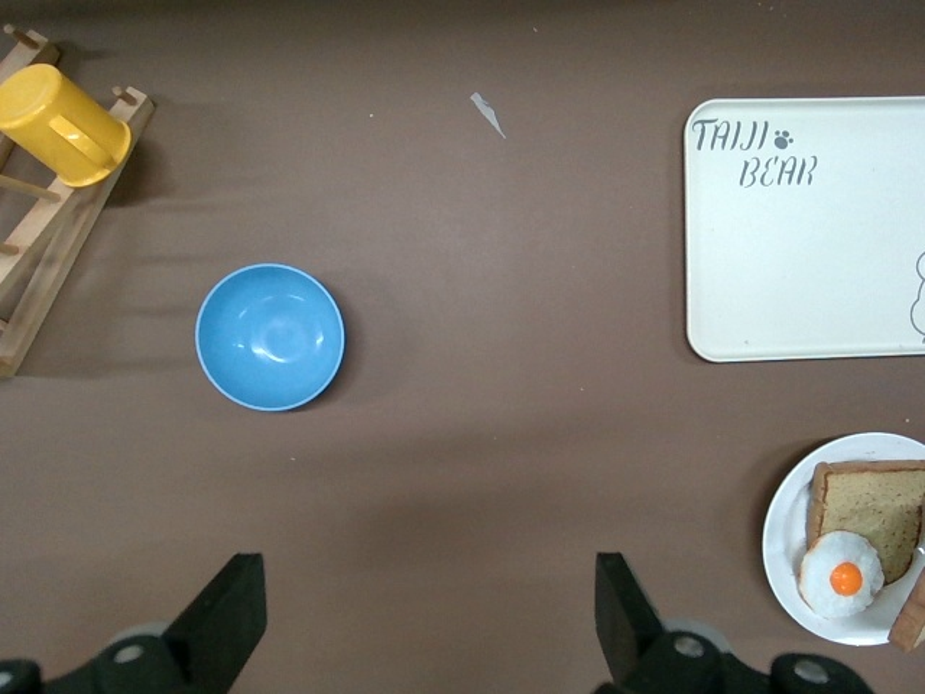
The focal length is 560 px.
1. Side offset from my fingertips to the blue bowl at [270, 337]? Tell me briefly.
Should be 18 cm left.
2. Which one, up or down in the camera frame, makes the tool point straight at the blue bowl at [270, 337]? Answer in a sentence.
Nudge it up.
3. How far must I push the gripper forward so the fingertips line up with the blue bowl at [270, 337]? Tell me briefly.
About 39 cm along the axis.
